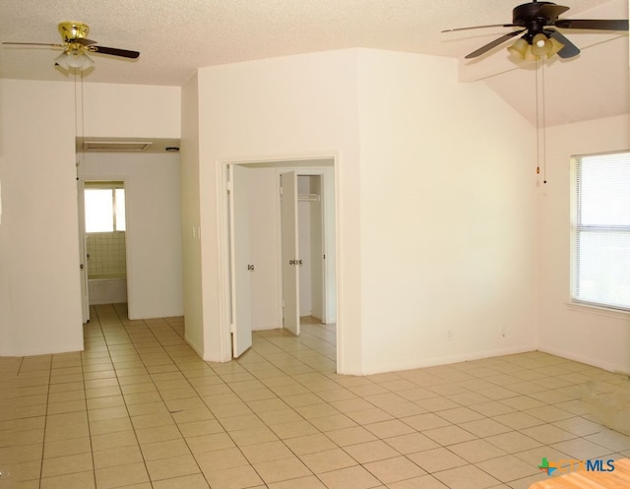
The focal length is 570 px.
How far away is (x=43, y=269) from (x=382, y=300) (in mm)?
3812

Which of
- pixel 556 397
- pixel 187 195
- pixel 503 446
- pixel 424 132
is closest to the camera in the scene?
pixel 503 446

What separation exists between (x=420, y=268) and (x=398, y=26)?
7.47ft

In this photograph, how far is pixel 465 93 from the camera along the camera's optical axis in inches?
228

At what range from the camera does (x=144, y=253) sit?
28.3 feet

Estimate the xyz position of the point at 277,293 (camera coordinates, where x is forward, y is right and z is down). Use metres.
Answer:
(7.64, -0.51, 0.66)

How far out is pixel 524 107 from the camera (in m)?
5.93

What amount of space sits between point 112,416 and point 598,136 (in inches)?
199

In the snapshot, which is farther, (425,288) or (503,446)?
(425,288)

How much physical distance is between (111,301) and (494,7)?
829cm

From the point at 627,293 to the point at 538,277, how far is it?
1.02 metres

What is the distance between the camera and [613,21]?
323 cm

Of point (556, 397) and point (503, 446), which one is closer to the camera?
point (503, 446)

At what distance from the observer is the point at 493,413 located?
4.43m

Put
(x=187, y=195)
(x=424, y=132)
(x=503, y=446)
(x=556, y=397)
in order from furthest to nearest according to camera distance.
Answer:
(x=187, y=195) > (x=424, y=132) > (x=556, y=397) > (x=503, y=446)

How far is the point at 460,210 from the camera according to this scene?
5828 millimetres

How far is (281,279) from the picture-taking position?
25.0 feet

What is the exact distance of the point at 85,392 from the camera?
516 centimetres

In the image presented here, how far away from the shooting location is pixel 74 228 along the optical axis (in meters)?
6.49

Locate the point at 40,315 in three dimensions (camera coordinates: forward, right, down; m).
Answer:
(6.42, -3.08, 0.80)

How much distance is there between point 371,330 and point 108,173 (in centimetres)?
504

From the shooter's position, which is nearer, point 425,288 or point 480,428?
point 480,428

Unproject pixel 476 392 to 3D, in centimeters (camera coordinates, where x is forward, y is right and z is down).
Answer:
(495, 140, 128)
